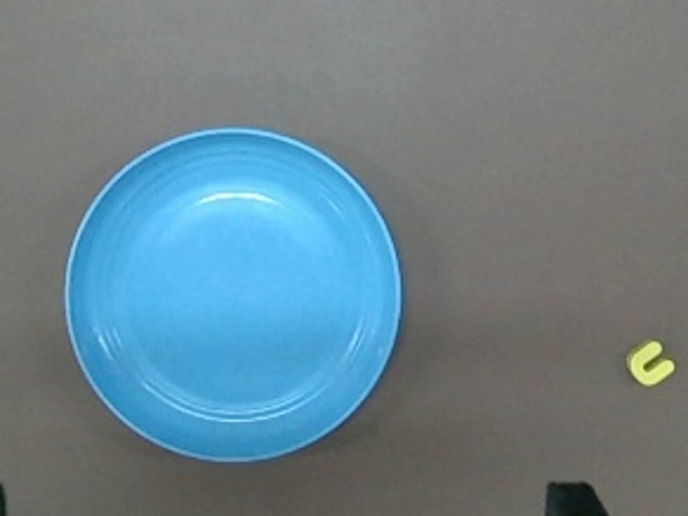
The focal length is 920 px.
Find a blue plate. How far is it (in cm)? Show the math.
Pixel: (232, 265)
Edges: (67, 295), (399, 295)
Apparent size = 399 − 67 = 332 px
Physical size ≈ 19.6 cm
Depth = focal length × physical size / apparent size = 920 × 19.6 / 332 = 54.3 cm
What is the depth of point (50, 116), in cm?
55.5
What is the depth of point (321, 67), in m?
0.559
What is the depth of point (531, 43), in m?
0.562
